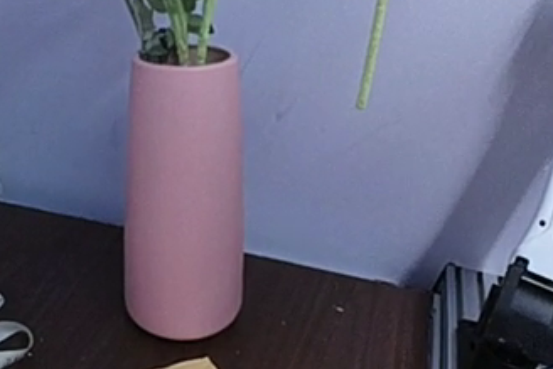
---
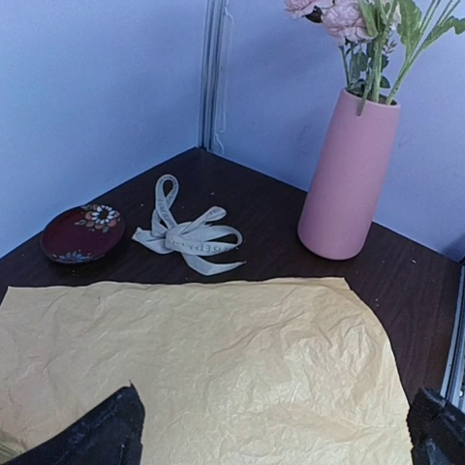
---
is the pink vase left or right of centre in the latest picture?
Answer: Right
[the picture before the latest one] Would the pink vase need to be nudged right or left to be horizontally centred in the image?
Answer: Right
